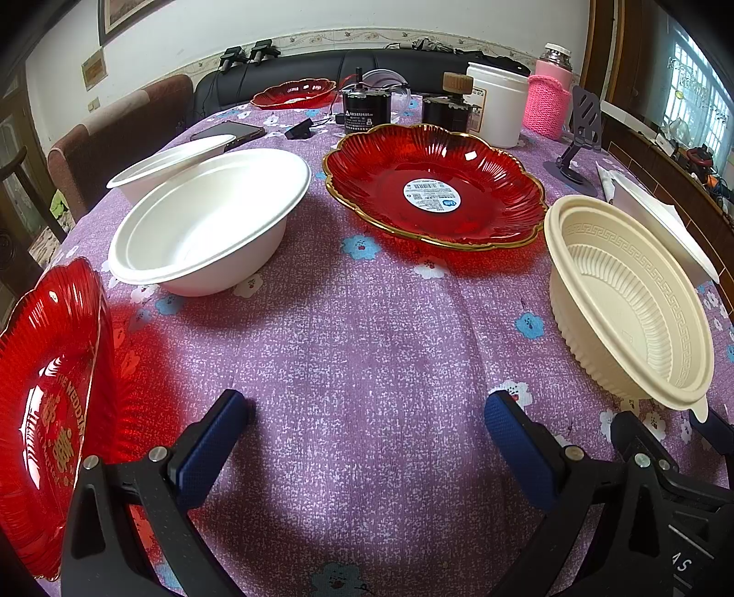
Operator: how far is the white bowl at (207, 230) from the surface at (249, 213) in real life
(a) 7.3 cm
(b) 28.7 cm
(c) 3.7 cm
(d) 14.5 cm
Robot: (c) 3.7 cm
Operator: depth check: the purple tablecloth at (367, 349) vs the white bowl at (207, 230), which is farther
(a) the purple tablecloth
(b) the white bowl
Robot: (b) the white bowl
Operator: I want to know how far the surface at (208, 429) is from the purple tablecloth at (367, 349).
(a) 7.6 cm
(b) 4.4 cm
Robot: (a) 7.6 cm
Operator: Range to the surface at (461, 484)?
(a) 3.7 cm
(b) 5.8 cm
(c) 9.0 cm
(d) 14.0 cm
Robot: (c) 9.0 cm
Operator: How far does the camera sit from the surface at (208, 429)?
(a) 7.7 cm
(b) 12.7 cm
Robot: (a) 7.7 cm
